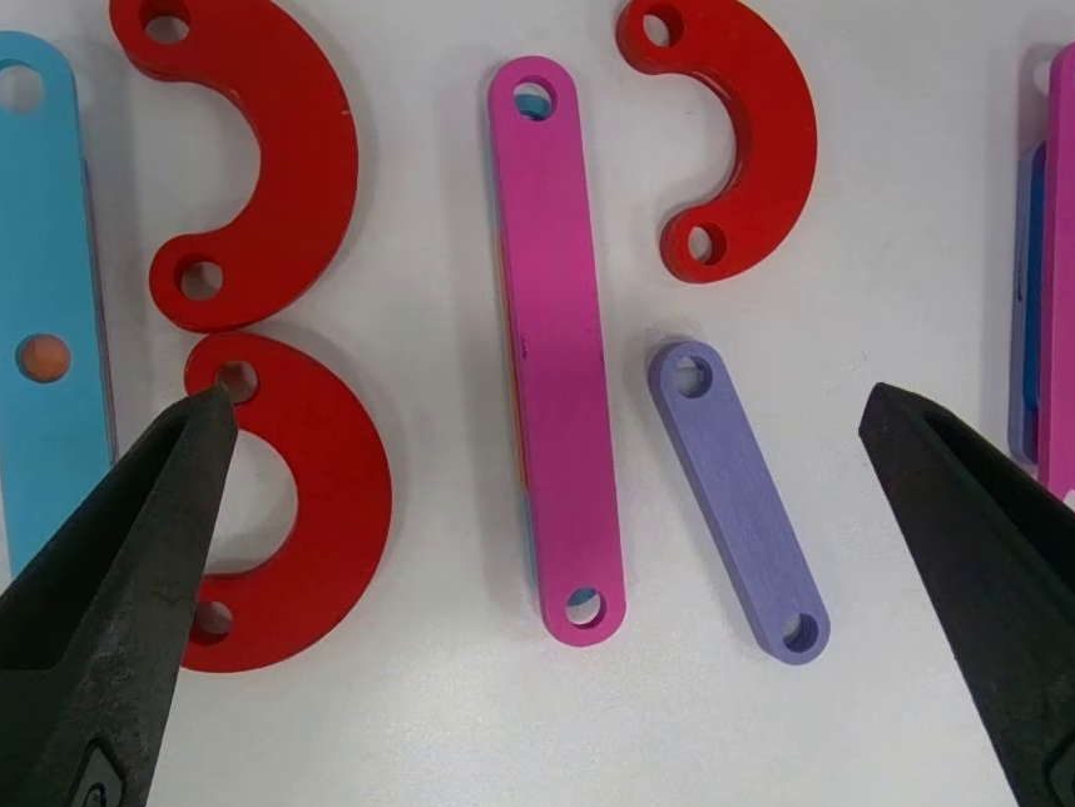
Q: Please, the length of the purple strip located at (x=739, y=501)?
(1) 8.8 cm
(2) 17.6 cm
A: 1
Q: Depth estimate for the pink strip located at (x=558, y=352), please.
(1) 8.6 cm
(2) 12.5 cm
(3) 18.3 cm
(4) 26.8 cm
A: 3
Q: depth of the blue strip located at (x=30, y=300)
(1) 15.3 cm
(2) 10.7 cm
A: 1
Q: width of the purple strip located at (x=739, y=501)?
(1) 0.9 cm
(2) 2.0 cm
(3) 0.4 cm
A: 2
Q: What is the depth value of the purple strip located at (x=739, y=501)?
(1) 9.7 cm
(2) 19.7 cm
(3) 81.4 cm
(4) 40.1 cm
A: 2
